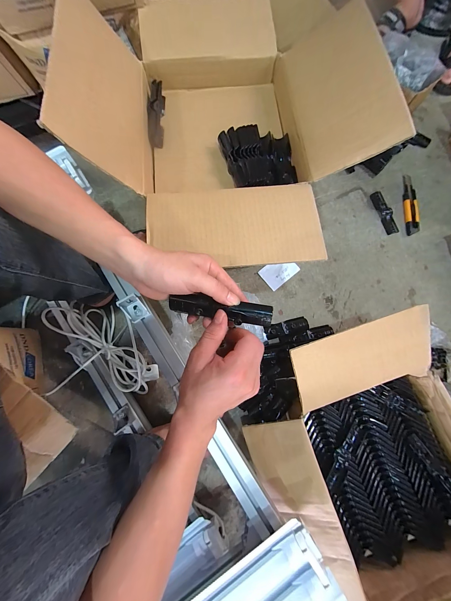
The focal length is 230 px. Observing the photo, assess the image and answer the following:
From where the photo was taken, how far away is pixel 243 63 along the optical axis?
0.464m

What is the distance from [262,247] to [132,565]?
0.382 meters

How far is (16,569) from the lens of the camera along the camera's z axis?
0.541 ft

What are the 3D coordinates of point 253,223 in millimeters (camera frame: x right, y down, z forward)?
(44, -118, 354)

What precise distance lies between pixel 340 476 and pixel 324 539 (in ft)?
0.340

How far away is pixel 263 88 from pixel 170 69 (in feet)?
0.637

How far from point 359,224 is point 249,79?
0.452 m

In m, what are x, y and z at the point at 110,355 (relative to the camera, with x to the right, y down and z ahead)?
(-0.265, 0.127, 0.531)

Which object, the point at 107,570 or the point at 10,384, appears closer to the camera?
the point at 107,570

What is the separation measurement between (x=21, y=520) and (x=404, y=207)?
940mm

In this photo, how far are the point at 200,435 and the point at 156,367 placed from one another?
1.005 feet

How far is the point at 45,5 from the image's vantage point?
16.49 inches

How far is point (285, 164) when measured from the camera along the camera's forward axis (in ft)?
1.472

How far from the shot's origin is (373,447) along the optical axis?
47.0 centimetres

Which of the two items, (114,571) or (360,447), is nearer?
(114,571)

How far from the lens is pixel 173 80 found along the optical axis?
1.573ft

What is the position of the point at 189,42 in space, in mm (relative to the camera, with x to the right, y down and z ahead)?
(-81, -581, 518)

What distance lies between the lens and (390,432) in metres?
0.477

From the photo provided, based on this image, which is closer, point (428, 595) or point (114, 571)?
point (114, 571)

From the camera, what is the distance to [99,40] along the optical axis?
14.45 inches

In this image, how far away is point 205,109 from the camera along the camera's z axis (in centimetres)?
48.6

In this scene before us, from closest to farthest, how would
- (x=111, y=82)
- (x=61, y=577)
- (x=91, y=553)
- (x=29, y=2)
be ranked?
(x=61, y=577), (x=91, y=553), (x=111, y=82), (x=29, y=2)

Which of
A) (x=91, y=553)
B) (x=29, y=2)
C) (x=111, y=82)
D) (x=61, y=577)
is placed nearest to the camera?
(x=61, y=577)
